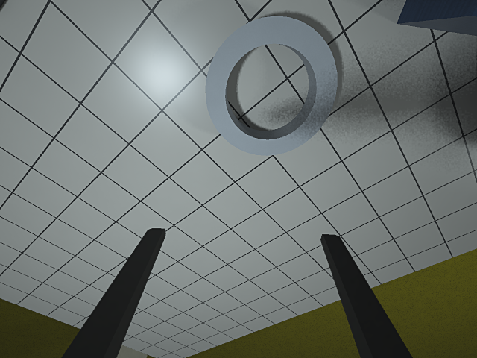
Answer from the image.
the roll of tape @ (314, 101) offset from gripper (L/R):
5.8 cm right
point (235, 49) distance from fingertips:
13.9 cm
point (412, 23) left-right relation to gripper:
right
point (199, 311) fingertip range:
40.2 cm
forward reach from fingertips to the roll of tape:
12.5 cm
